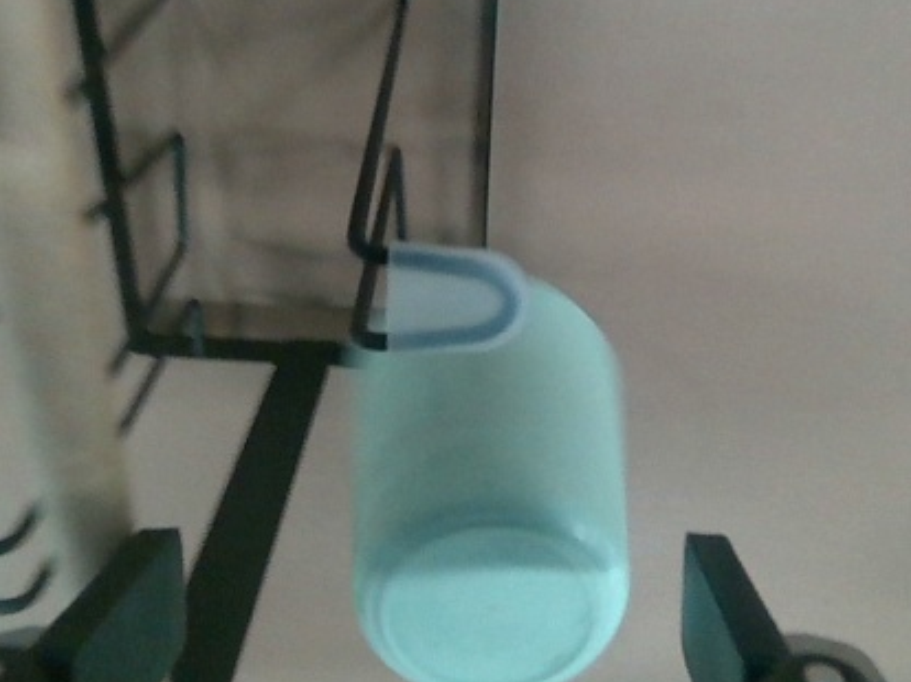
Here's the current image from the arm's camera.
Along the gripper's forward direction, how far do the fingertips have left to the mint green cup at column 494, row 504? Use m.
0.040

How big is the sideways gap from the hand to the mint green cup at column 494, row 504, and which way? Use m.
right by 0.011

